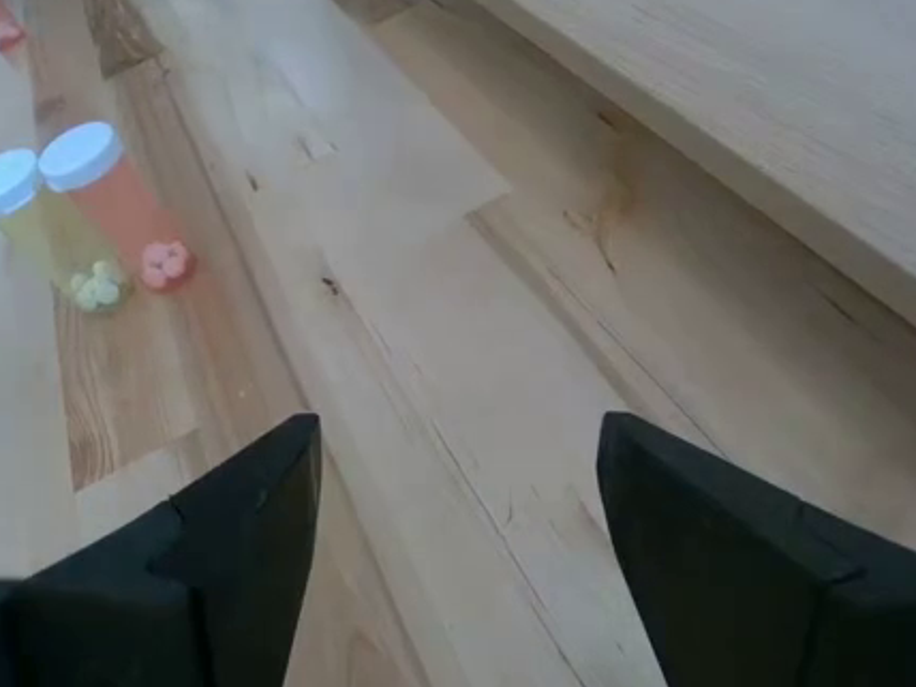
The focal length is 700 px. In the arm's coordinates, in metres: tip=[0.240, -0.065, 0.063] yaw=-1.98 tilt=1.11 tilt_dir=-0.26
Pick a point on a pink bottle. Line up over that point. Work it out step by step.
Pink bottle: at (88, 172)
Going straight down, the gripper lands at: (535, 601)
Gap right in the picture ≈ -0.117 m
Gap up in the picture ≈ 0.124 m
Picture right, in the arm's axes = (cos(yaw), sin(yaw)) = (cos(-1.98), sin(-1.98)) = (-0.398, -0.917)
Picture up, in the arm's axes = (-sin(yaw), cos(yaw)) = (0.917, -0.398)
Move = gap right × picture right + gap up × picture up = -0.117 × (-0.398, -0.917) + 0.124 × (0.917, -0.398) = (0.160, 0.058) m
Goal = tip + move = (0.240, -0.065) + (0.160, 0.058) = (0.400, -0.007) m
Distance to move = √(0.160² + 0.058²) = 0.170 m
Lined up to begin with (within 0.02 m)? 0.170 ≥ 0.02, so no
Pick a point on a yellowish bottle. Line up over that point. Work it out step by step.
Yellowish bottle: at (41, 223)
Going straight down, the gripper lands at: (535, 601)
Gap right in the picture ≈ -0.147 m
Gap up in the picture ≈ 0.125 m
Picture right, in the arm's axes = (cos(yaw), sin(yaw)) = (cos(-1.98), sin(-1.98)) = (-0.398, -0.917)
Picture up, in the arm's axes = (-sin(yaw), cos(yaw)) = (0.917, -0.398)
Move = gap right × picture right + gap up × picture up = -0.147 × (-0.398, -0.917) + 0.125 × (0.917, -0.398) = (0.173, 0.085) m
Goal = tip + move = (0.240, -0.065) + (0.173, 0.085) = (0.413, 0.020) m
Distance to move = √(0.173² + 0.085²) = 0.193 m
Lined up to begin with (within 0.02 m)? 0.193 ≥ 0.02, so no
